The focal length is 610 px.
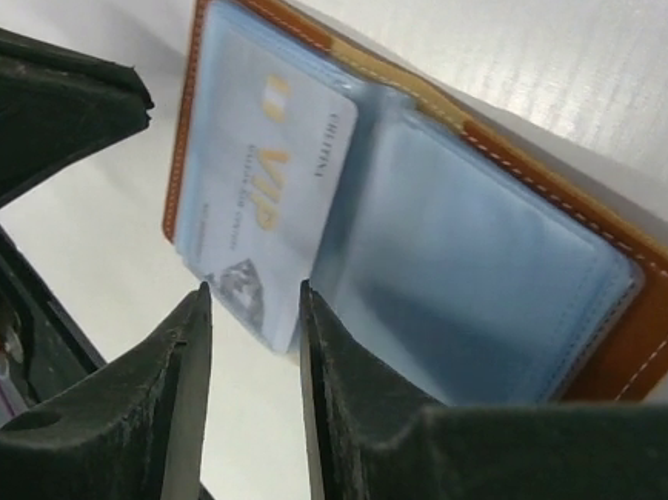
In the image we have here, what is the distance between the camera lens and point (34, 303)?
1.303ft

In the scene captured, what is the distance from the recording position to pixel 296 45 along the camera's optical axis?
0.498 ft

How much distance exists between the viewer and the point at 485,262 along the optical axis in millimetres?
130

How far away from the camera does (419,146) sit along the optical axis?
133mm

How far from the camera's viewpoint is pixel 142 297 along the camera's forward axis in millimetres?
275

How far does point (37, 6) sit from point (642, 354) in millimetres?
281

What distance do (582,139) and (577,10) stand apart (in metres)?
0.024

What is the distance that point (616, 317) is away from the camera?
116 millimetres

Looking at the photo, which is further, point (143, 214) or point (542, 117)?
point (143, 214)

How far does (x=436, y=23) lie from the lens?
13.4 cm

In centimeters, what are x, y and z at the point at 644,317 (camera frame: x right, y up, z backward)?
(5.6, -1.2, -11.5)

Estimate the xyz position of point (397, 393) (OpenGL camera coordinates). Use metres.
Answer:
(0.009, -0.020, -0.087)

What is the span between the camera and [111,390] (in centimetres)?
8.5

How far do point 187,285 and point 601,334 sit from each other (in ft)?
0.542

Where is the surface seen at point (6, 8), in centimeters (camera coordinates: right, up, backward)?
(-17.0, 12.6, -29.4)

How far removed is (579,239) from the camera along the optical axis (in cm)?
11.5

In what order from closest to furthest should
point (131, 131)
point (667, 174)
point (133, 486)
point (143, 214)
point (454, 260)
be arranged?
point (133, 486) < point (667, 174) < point (454, 260) < point (131, 131) < point (143, 214)

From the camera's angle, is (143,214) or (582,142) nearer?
(582,142)

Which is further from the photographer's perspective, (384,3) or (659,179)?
(384,3)

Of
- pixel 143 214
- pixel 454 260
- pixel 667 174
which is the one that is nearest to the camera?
pixel 667 174

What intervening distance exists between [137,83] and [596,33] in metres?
0.126

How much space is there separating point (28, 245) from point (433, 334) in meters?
0.313

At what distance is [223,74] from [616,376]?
125 millimetres
